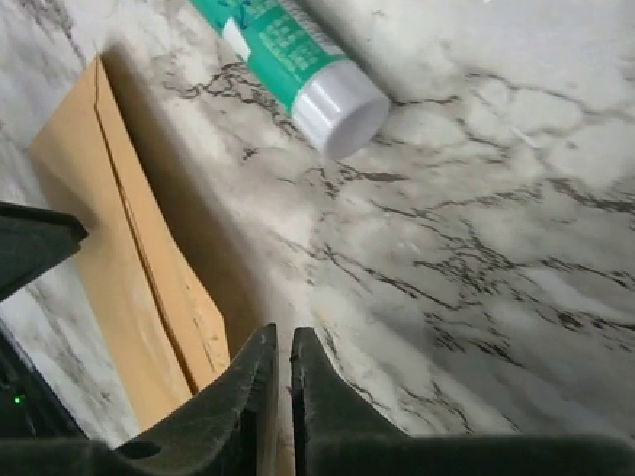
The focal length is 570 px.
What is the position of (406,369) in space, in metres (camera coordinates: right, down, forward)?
(0.024, 0.036, 0.156)

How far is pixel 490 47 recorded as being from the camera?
0.12 meters

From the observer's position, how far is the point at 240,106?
175 mm

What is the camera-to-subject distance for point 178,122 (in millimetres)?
202

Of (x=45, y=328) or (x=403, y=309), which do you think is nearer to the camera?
(x=403, y=309)

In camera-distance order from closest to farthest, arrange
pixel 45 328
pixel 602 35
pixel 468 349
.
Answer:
pixel 602 35, pixel 468 349, pixel 45 328

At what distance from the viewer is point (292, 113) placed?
133 millimetres

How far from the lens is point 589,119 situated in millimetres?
105

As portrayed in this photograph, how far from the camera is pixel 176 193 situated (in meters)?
0.22

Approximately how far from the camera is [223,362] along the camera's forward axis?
0.690ft

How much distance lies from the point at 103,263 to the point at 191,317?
80 millimetres

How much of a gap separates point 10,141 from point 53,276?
85mm

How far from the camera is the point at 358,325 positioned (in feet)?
0.54

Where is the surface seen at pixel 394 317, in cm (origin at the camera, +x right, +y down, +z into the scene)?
(2.1, 2.1, 15.4)

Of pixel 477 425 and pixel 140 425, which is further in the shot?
pixel 140 425

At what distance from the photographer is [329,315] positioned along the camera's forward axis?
173 mm

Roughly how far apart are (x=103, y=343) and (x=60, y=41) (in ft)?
0.54

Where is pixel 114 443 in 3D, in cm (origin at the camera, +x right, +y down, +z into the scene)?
(-13.4, 13.6, 36.6)

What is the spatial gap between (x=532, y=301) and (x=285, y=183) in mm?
79

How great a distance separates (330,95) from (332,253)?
5.3 cm

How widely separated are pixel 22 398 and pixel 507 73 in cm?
48.3

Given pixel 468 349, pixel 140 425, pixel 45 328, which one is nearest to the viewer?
pixel 468 349

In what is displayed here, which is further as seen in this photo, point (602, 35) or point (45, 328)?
point (45, 328)
